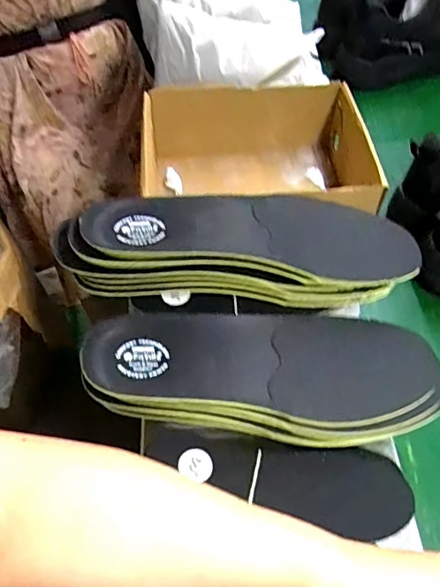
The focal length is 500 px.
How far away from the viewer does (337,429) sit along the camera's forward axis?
0.392 meters

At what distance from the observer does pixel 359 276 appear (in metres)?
0.442

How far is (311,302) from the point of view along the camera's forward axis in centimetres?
45.9

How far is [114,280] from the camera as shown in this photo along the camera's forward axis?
44.5cm

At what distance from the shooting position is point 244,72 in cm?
66.5

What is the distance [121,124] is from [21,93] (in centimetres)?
18.7

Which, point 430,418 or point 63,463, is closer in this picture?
point 63,463

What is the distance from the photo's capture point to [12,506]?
22.8 centimetres

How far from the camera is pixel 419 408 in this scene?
409mm

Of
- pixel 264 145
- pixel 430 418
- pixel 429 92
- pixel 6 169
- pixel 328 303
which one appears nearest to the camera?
pixel 430 418

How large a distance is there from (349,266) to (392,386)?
4.30 inches

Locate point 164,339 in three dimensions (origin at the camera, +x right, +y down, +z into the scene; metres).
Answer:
(-0.045, 0.038, 0.412)

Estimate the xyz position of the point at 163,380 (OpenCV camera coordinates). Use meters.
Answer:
(-0.045, 0.069, 0.394)

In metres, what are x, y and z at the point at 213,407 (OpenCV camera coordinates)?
(-0.005, 0.089, 0.387)

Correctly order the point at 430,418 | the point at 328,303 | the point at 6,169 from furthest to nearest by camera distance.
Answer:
1. the point at 6,169
2. the point at 328,303
3. the point at 430,418

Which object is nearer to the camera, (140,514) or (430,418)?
(140,514)

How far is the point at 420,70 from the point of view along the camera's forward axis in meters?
0.907

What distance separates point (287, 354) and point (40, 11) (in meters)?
0.805

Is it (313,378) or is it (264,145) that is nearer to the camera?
(313,378)

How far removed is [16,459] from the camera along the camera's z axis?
24.1 centimetres

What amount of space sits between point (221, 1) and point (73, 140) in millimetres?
433

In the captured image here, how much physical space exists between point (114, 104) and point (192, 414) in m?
0.779

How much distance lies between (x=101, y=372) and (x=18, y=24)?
0.778 m
